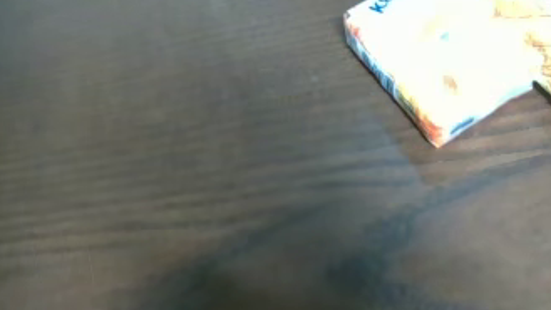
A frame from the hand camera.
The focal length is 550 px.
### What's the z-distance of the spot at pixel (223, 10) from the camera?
about 11.8 inches

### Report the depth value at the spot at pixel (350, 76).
about 10.6 inches

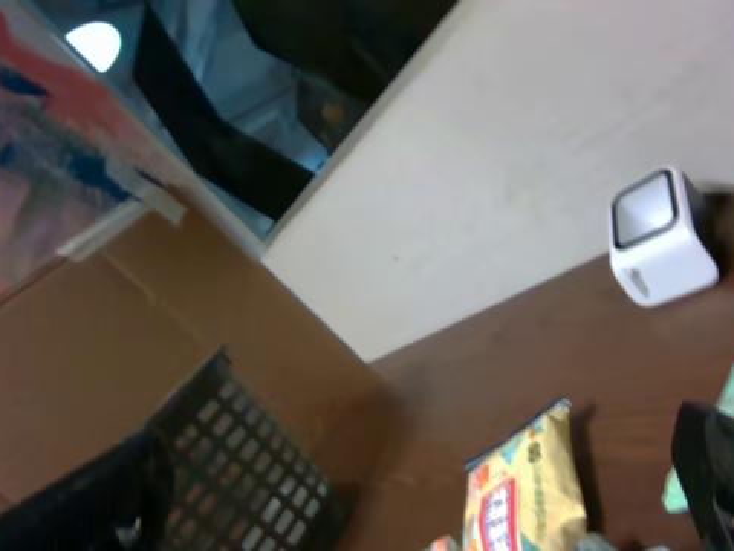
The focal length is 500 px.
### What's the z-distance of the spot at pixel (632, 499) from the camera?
about 13.0 inches

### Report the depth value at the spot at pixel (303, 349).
about 43.8 inches

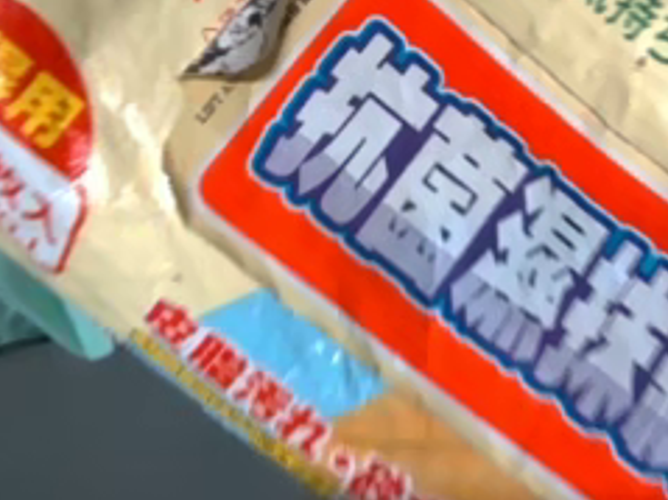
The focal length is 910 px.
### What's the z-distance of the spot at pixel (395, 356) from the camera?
about 4.7 inches

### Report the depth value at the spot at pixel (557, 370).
about 4.8 inches

